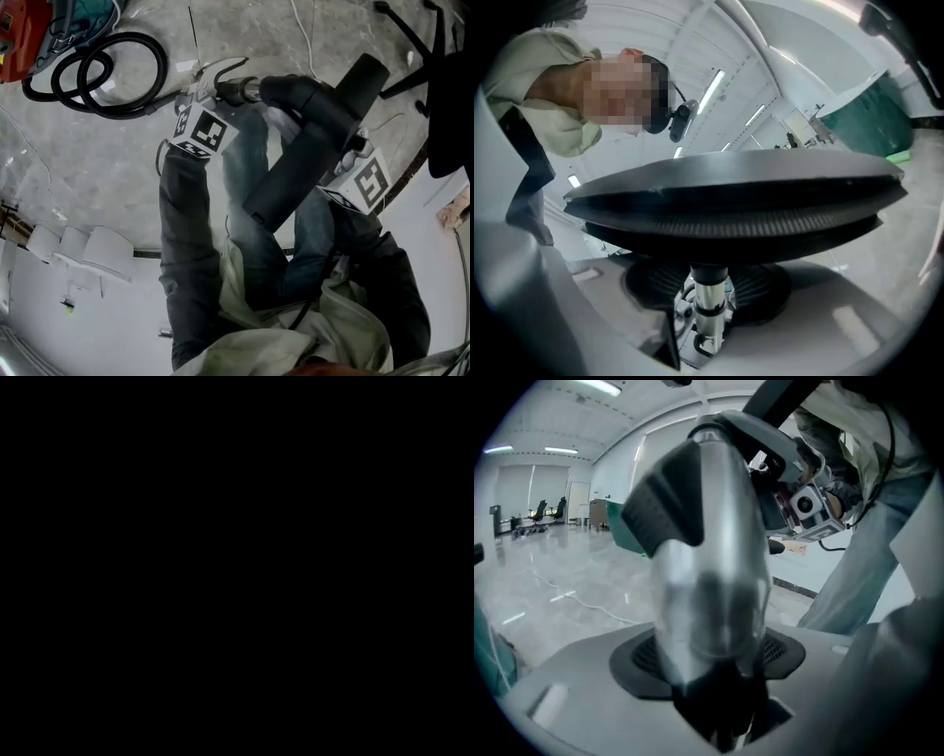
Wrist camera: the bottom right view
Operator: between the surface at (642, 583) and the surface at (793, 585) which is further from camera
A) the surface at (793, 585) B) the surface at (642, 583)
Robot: A
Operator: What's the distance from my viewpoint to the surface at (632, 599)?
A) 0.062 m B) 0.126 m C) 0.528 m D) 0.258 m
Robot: C
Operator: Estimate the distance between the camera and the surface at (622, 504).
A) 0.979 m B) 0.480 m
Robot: A
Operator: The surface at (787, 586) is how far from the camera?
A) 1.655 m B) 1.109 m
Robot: B
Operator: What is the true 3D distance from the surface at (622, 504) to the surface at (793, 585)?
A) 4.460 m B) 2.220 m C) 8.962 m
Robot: B
